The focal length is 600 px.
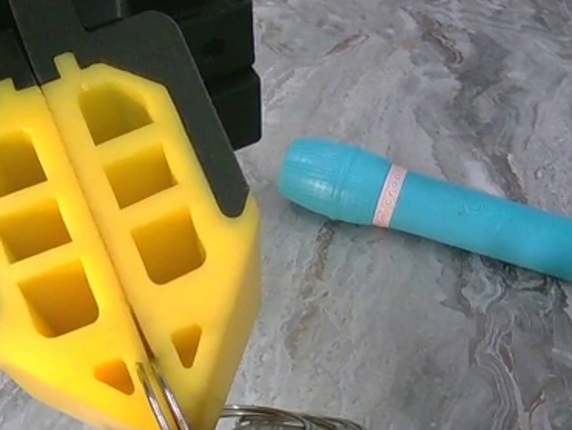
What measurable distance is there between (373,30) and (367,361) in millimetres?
342

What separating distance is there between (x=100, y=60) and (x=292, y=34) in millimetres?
462

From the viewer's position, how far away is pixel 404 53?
20.60 inches

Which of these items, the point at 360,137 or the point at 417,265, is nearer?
the point at 417,265

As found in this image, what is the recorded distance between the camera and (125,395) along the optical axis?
89mm

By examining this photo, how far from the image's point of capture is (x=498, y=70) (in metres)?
0.506

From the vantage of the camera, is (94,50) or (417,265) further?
(417,265)

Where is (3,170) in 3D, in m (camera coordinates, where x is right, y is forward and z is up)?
(-0.048, 0.097, 0.008)

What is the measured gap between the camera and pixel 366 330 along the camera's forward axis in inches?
12.62

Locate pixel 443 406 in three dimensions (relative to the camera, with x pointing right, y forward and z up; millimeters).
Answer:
(74, 291, -91)

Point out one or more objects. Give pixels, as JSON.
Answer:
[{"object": "keyring", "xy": [167, 416]}]

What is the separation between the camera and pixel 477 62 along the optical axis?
1.688 feet

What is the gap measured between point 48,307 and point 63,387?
0.56 inches

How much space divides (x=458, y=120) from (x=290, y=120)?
12.2 cm

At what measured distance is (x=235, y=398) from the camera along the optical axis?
289 mm

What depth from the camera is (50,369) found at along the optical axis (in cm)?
8.6

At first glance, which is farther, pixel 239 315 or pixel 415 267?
pixel 415 267

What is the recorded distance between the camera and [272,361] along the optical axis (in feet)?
0.999
